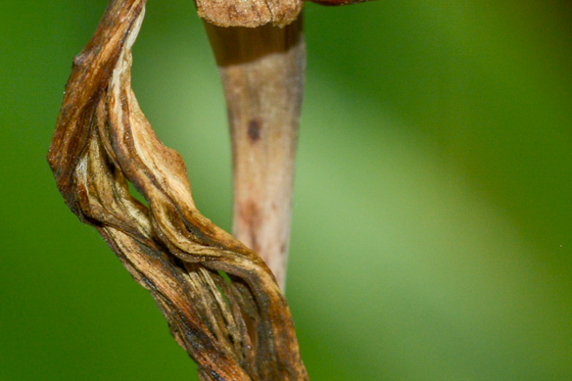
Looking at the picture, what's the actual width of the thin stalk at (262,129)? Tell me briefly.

That'd be about 0.3 cm.

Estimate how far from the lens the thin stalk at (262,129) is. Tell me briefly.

Roughly 6.1 cm from the viewpoint.

